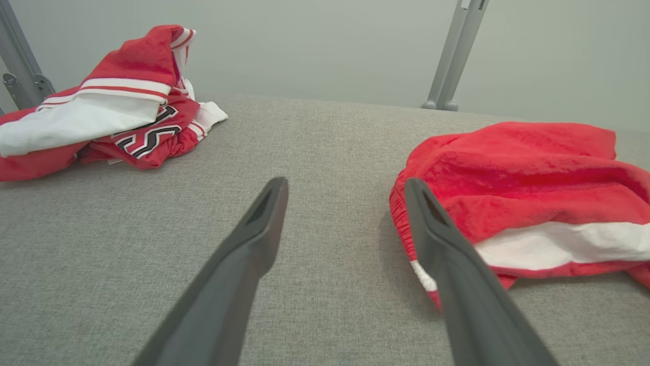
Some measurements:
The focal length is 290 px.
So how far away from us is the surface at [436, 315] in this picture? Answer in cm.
19.3 centimetres
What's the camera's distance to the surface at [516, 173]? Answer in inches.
8.2 inches
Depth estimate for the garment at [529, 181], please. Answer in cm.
21.2 centimetres
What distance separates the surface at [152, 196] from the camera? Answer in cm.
25.1 centimetres
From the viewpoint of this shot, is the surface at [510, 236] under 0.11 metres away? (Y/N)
N
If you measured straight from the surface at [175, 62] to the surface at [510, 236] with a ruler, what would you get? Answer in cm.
31.5 centimetres
